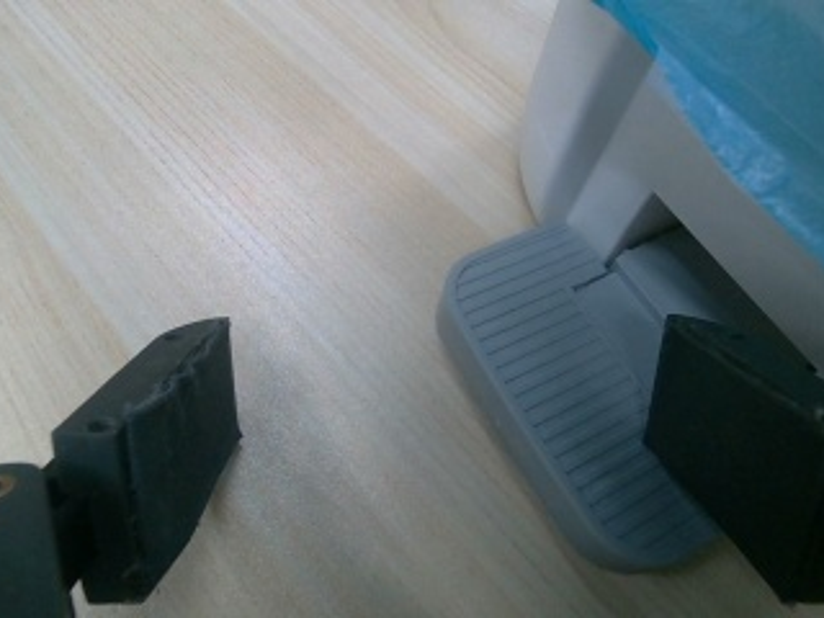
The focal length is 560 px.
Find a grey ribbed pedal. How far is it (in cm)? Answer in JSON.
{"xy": [549, 323], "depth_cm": 11.7}
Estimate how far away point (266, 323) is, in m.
0.119
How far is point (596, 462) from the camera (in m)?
0.103
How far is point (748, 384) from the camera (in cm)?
7.0
